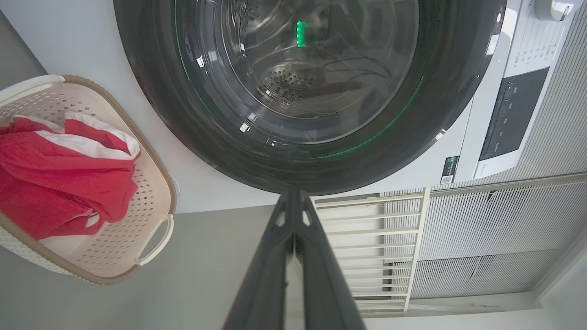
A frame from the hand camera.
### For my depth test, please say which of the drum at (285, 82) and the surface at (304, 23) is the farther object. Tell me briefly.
The drum at (285, 82) is the farther one.

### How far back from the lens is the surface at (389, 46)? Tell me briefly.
It's about 30.5 centimetres away.

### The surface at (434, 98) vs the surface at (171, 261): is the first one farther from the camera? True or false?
False

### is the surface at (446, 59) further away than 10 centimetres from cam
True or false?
True

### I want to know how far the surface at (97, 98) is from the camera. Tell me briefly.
I'd estimate 34.1 centimetres.

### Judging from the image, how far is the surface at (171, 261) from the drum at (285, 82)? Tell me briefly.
Around 57.3 centimetres.

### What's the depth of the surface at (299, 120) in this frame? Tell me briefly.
It's roughly 38.5 centimetres from the lens.

